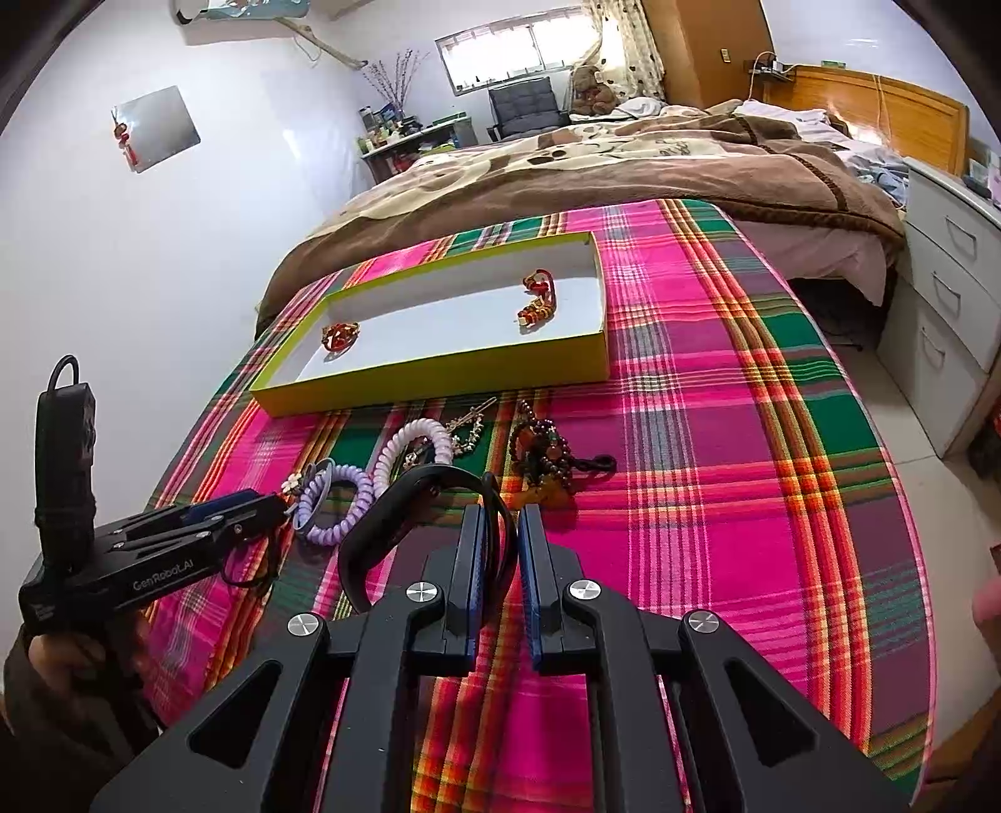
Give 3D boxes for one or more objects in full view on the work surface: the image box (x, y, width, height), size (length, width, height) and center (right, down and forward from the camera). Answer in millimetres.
1. dark beaded bracelet: [509, 400, 108, 92], [68, 36, 26], [17, 14, 179] mm

